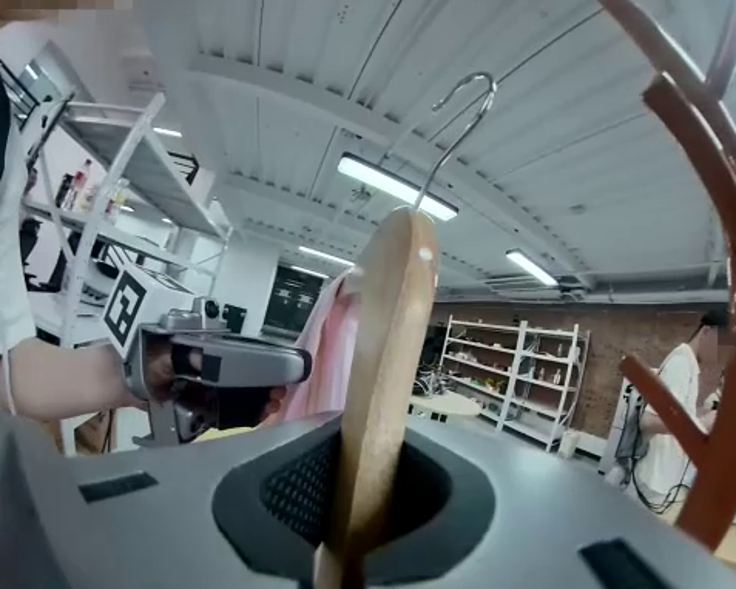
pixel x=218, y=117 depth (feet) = 6
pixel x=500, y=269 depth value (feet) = 13
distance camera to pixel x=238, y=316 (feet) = 15
